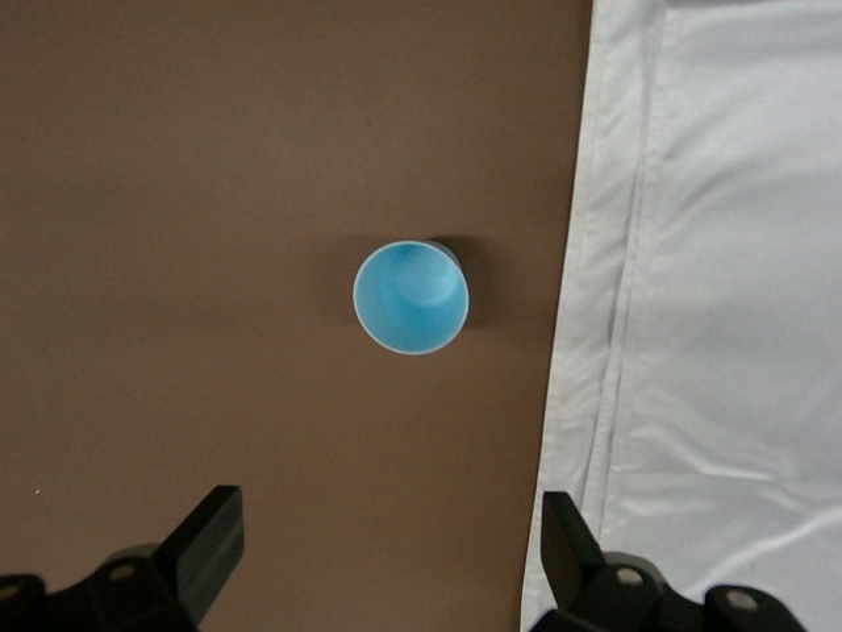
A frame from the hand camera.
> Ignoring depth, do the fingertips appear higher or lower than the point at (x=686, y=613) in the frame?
The fingertips are higher in the frame.
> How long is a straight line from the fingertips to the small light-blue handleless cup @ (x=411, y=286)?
26.5 cm from the fingertips.
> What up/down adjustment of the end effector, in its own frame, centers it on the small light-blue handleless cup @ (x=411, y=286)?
Move the gripper 6.9 cm up.
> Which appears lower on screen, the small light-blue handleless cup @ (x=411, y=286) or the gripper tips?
In the picture, the gripper tips appear lower than the small light-blue handleless cup @ (x=411, y=286).
